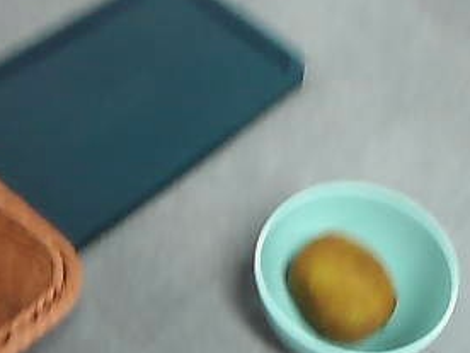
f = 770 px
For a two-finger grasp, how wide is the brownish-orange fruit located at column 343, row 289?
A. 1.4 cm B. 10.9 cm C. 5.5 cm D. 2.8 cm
C
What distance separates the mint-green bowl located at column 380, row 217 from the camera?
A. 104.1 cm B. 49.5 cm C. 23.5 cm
B
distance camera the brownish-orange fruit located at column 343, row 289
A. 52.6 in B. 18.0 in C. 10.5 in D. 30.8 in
B
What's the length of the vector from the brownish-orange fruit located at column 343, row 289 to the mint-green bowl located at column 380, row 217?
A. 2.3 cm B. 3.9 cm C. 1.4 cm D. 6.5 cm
D
